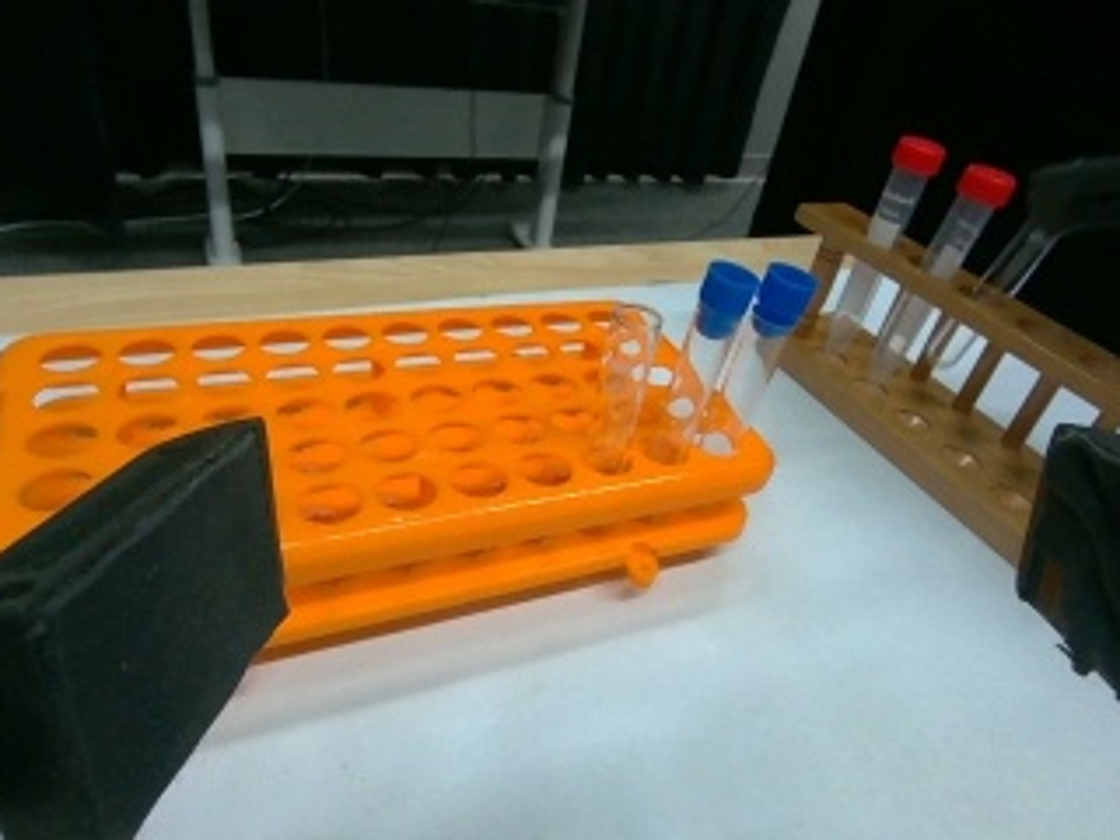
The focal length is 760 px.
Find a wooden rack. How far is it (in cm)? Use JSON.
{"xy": [967, 456], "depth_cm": 36.0}
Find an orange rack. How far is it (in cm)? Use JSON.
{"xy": [449, 512], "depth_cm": 22.2}
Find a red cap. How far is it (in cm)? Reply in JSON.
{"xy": [918, 152], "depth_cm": 34.6}
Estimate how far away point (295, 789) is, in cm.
19.9
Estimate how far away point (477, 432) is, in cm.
25.7
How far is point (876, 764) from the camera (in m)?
0.234
